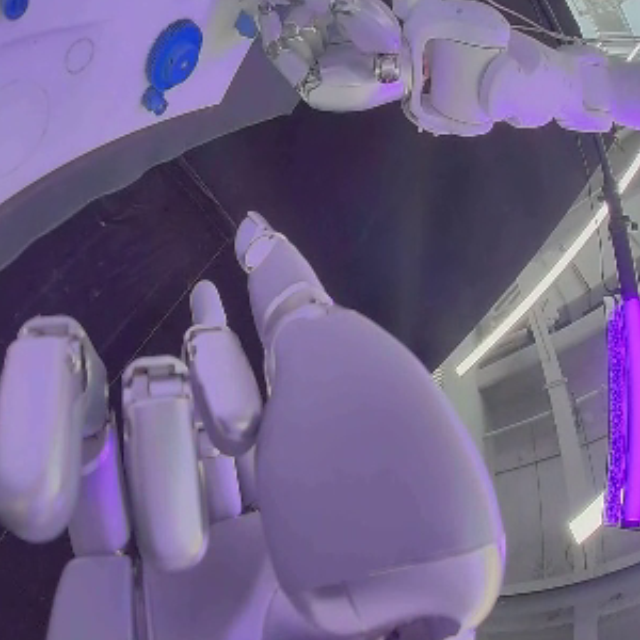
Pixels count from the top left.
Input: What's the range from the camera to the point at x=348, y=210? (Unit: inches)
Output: approximately 41.1 inches
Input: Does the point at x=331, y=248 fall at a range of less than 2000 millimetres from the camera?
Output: yes
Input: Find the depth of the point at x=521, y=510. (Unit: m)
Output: approximately 2.198 metres
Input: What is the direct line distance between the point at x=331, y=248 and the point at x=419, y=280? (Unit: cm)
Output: approximately 39.3 centimetres
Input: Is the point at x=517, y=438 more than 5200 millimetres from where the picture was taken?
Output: no
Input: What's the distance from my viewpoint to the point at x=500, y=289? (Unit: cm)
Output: approximately 120.0 centimetres
